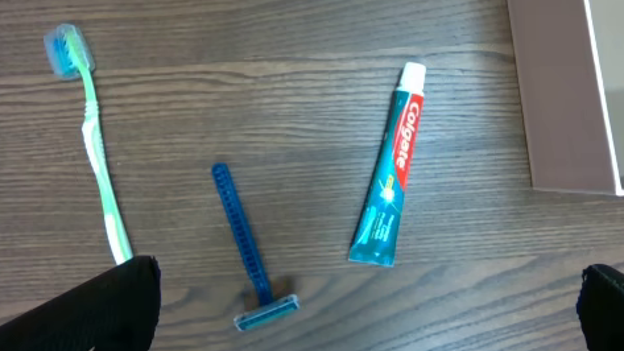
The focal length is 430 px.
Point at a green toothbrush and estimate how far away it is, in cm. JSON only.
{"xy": [67, 50], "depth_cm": 30.3}
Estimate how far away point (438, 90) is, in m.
0.33
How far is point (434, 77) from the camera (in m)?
0.33
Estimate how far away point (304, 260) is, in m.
0.31
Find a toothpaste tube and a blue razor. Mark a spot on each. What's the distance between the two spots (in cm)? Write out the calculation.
Toothpaste tube: at (375, 239), depth ≈ 30.1 cm
Blue razor: at (275, 309), depth ≈ 28.5 cm
Gap across the image ≈ 8.0 cm
Depth gap = 30.1 - 28.5 = 1.6 cm
Distance = sqrt(gap across the image^2 + depth gap^2) = sqrt(8.0^2 + 1.6^2) = 8.2 cm
